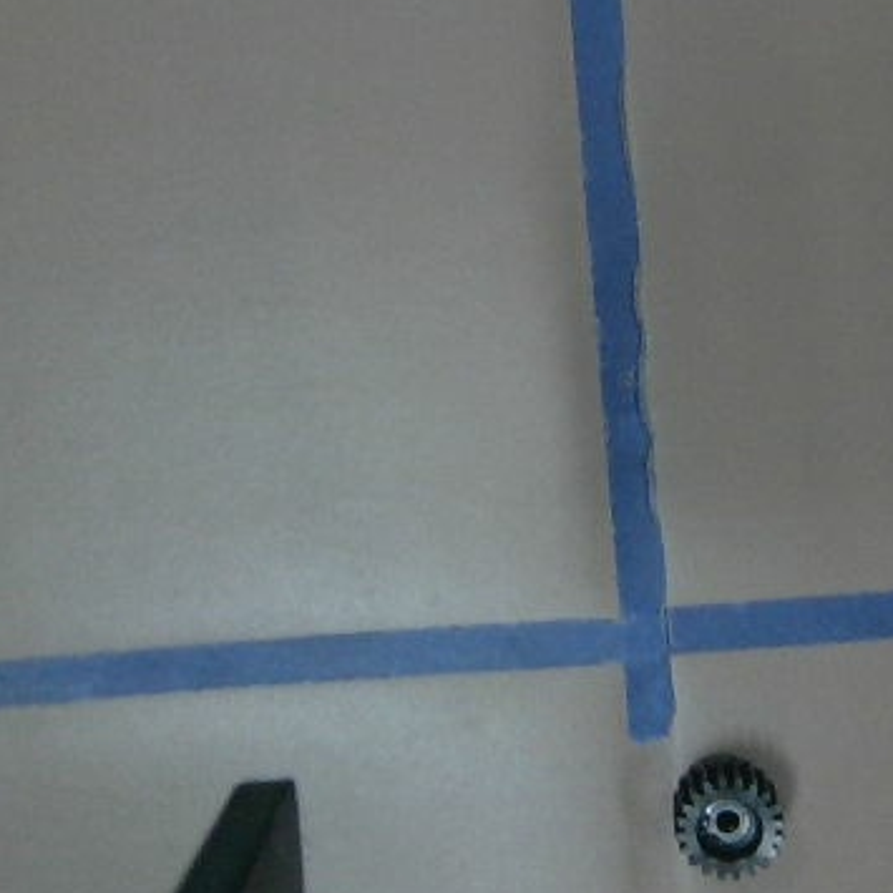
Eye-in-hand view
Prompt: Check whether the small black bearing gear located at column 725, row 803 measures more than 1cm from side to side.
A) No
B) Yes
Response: B

